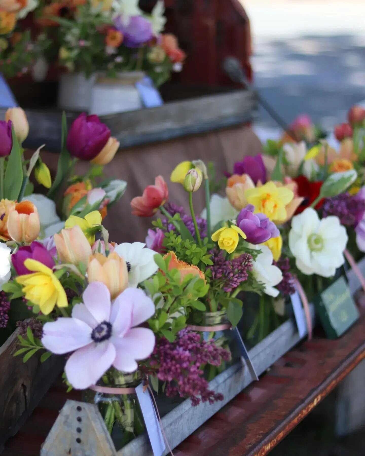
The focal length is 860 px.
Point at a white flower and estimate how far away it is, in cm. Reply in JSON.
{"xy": [317, 243], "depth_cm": 117.3}
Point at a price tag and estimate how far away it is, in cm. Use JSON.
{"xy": [245, 355], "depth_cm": 107.8}
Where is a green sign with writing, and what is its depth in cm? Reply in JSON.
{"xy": [336, 308], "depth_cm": 127.1}
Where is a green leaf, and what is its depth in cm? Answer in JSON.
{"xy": [61, 162], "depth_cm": 115.2}
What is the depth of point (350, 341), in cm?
124.6
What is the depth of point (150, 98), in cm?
152.3
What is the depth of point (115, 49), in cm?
156.4
